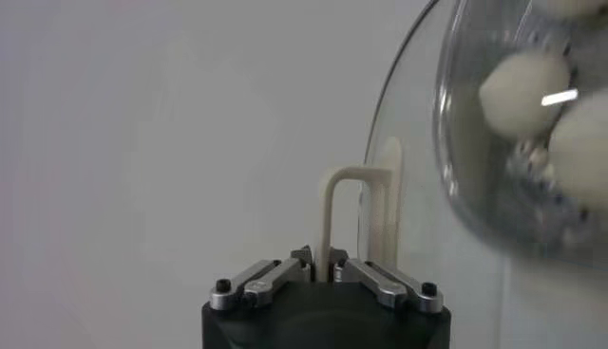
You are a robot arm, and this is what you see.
Q1. Pixel column 446, row 152 — depth? Use a full sentence.
A1. The range from the camera to pixel column 446, row 152 is 300mm.

Q2. Need depth of pixel column 59, row 29 from the camera. Use a full sentence.
A2. Looking through the camera, pixel column 59, row 29 is about 548mm away.

Q3. Find the distance between pixel column 414, row 168 and the camera. Use a full sentence.
A3. The range from the camera to pixel column 414, row 168 is 532mm.

Q4. How much distance separates the camera from pixel column 140, row 14? Use a full sentence.
A4. The camera sees pixel column 140, row 14 at a depth of 539mm.

Q5. Depth reading at pixel column 71, row 125? Use a full sentence.
A5. The image puts pixel column 71, row 125 at a depth of 533mm.

